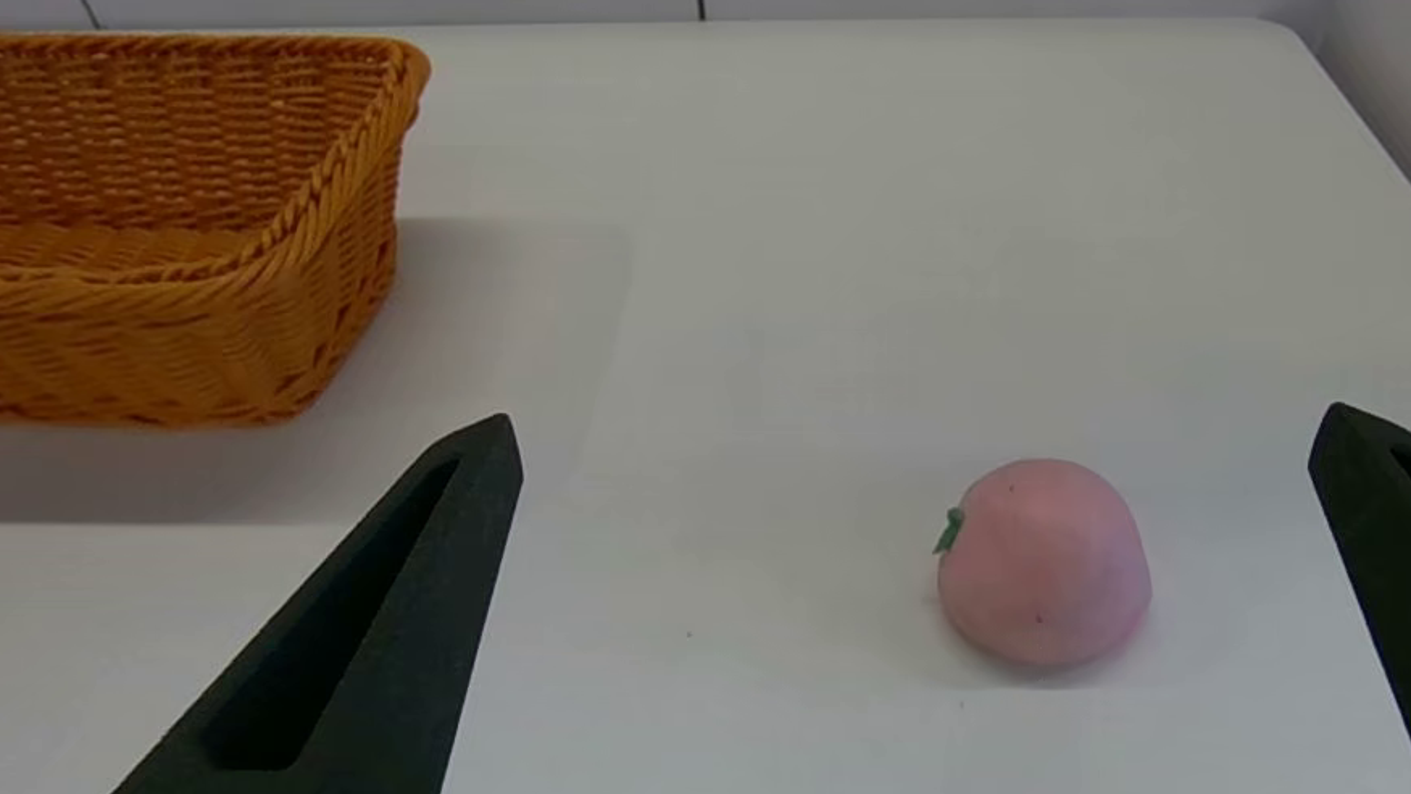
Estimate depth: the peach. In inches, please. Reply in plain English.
In camera coordinates, the peach has a depth of 10.6 in.
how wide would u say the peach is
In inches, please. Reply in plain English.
From the image, the width of the peach is estimated at 2.2 in.
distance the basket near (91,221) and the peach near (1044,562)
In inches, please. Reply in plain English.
The straight-line distance between the basket and the peach is 18.6 in.
